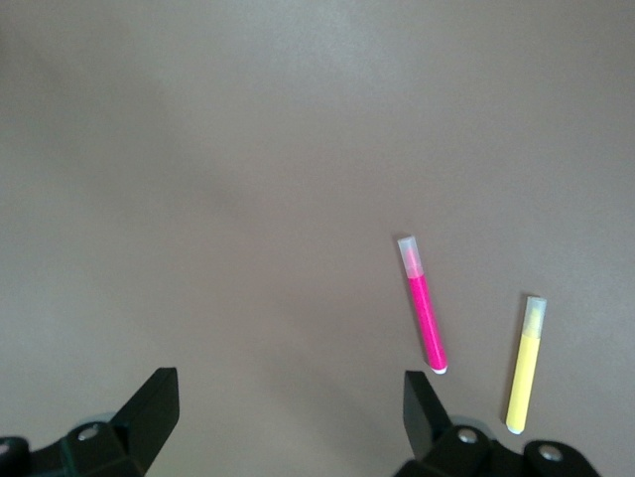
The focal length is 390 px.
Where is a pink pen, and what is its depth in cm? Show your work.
Pixel: (422, 300)
Edge pixels: (405, 238), (441, 373)
Apparent size = √((441 − 405)² + (373 − 238)²) = 140 px
True size ≈ 13.4 cm
Distance from the camera = focal length × true size / apparent size = 390 × 13.4 / 140 = 37.3 cm
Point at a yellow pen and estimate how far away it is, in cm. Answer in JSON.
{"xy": [534, 312], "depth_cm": 34.5}
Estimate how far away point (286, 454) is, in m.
0.403
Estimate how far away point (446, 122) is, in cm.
32.9
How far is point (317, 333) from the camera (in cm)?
37.6
